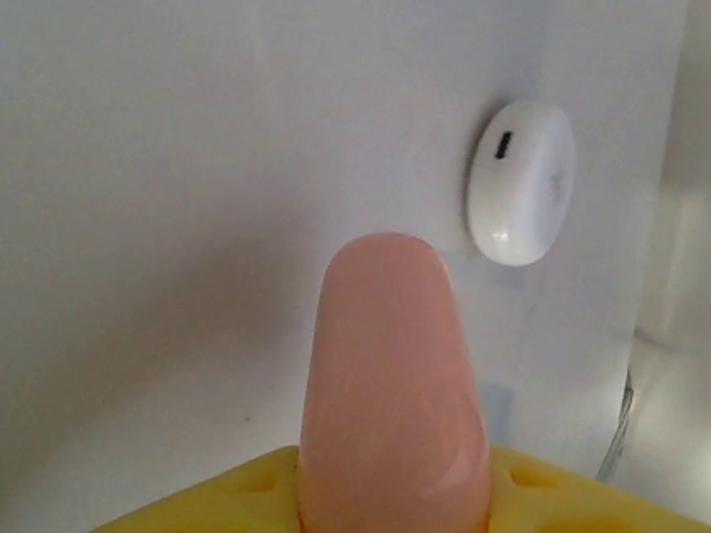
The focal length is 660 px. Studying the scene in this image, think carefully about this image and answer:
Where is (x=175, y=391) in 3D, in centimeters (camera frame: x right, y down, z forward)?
(-2.8, 2.0, 10.6)

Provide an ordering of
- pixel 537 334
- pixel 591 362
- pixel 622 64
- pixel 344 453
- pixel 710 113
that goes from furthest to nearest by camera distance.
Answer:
pixel 710 113, pixel 591 362, pixel 622 64, pixel 537 334, pixel 344 453

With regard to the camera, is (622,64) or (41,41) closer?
(41,41)

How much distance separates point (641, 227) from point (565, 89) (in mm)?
264

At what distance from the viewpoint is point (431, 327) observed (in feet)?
0.268

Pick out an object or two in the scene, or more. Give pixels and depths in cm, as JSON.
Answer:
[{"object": "charging case", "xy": [522, 185], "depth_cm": 17.8}]

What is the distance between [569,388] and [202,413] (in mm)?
309

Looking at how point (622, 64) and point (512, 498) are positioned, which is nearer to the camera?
point (512, 498)

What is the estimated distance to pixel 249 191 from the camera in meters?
0.110

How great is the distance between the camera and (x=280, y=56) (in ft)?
0.355

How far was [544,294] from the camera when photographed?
28.6cm

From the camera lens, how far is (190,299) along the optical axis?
0.104 metres

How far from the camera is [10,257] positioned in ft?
0.256

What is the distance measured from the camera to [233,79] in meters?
0.100

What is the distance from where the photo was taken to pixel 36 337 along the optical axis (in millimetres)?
83

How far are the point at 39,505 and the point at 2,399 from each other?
0.018 m

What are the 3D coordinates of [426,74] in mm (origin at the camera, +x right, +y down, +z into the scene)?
(17, -45, 151)

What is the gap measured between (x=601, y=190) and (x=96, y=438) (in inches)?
11.71
